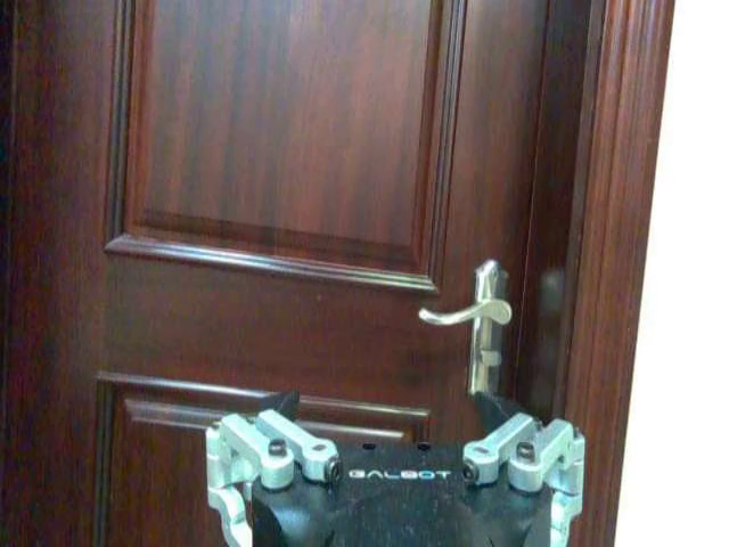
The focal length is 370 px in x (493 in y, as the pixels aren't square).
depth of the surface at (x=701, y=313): 428 mm
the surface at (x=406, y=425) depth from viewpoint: 509 mm
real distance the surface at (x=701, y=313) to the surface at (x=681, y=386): 67 mm
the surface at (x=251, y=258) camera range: 493 mm
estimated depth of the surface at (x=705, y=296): 428 mm
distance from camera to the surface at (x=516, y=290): 500 mm
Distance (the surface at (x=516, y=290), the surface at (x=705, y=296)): 203 mm
